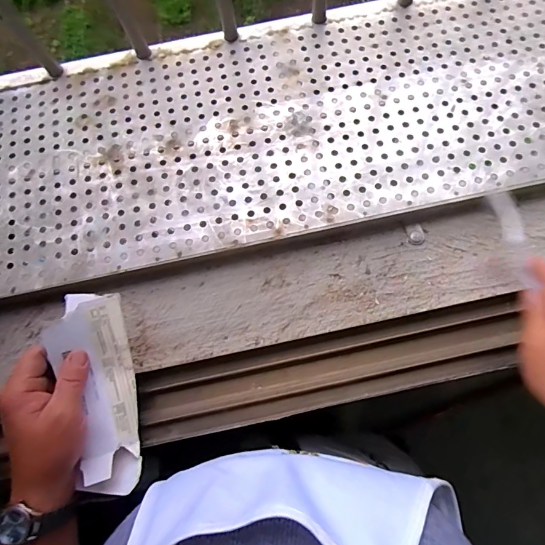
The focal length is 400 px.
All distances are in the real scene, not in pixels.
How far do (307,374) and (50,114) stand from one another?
1.345 feet

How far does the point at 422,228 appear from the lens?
1.431ft

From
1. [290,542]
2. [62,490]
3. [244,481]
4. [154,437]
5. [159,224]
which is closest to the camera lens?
[290,542]

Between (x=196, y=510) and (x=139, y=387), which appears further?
(x=139, y=387)

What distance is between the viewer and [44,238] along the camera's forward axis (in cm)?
42.9

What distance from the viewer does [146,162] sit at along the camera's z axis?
455mm

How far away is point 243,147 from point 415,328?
27.3 centimetres

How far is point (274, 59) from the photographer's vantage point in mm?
492

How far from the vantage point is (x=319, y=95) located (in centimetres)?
47.1

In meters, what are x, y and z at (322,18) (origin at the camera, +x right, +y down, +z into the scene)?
(0.063, -0.323, 0.499)

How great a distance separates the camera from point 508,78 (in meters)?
0.460

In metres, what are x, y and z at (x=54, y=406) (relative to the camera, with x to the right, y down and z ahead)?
(-0.177, 0.109, 0.333)

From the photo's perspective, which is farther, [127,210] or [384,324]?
[127,210]

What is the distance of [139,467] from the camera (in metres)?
0.354

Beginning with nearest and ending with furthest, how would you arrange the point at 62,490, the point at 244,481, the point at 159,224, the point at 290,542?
the point at 290,542 → the point at 244,481 → the point at 62,490 → the point at 159,224

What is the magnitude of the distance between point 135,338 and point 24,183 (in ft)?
0.689

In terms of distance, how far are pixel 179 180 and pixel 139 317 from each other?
15.6 cm

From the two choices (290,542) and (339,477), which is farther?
(339,477)

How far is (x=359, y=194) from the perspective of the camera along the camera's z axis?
0.430 m

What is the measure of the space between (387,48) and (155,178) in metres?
0.325

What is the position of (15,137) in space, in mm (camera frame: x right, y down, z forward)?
(-288, -152, 456)

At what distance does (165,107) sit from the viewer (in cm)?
47.4

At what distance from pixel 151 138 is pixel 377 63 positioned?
11.32 inches
